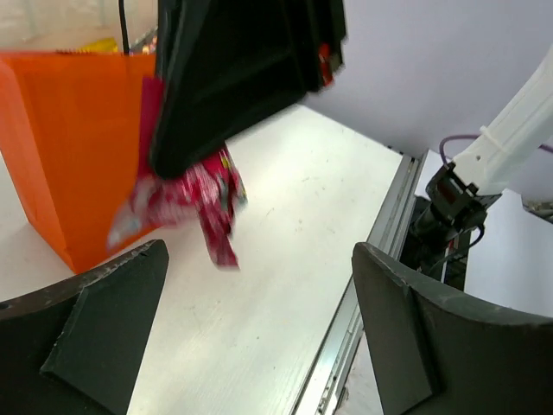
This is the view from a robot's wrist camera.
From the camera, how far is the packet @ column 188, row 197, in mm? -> 151 millimetres
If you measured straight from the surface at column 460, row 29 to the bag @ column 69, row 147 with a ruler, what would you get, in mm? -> 685 millimetres
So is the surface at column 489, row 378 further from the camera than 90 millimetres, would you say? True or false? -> false
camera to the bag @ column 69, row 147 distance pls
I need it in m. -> 0.278 metres
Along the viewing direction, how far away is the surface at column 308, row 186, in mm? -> 605 millimetres
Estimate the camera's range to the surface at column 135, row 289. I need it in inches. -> 4.6 inches
